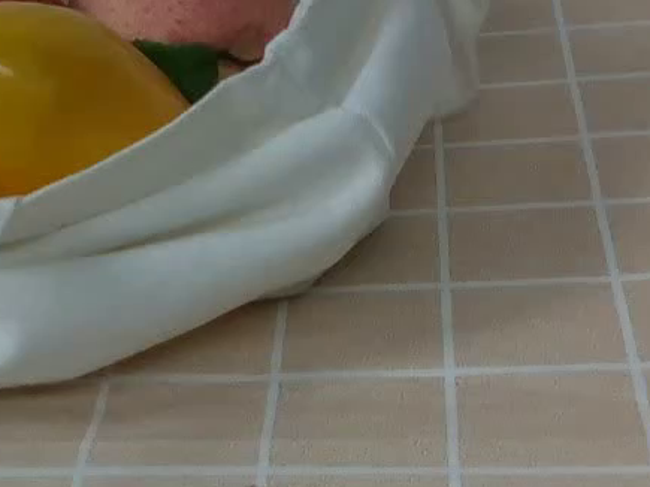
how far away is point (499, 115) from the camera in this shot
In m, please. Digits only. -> 0.501
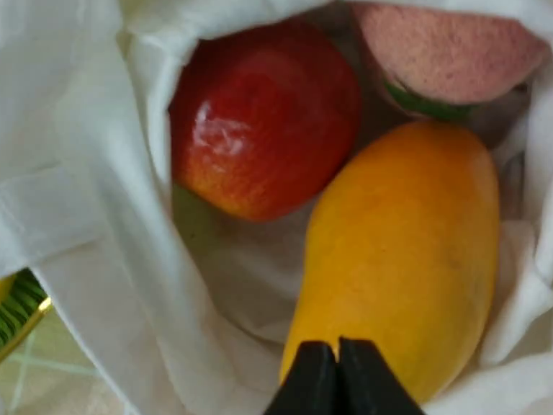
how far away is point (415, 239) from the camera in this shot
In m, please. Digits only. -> 0.197
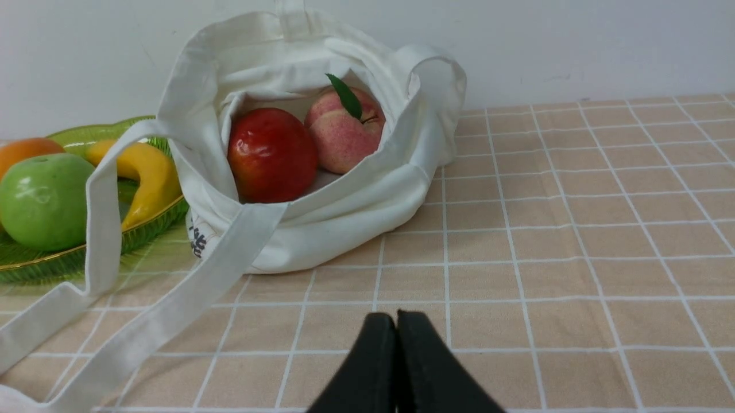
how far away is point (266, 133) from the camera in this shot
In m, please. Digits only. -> 0.427
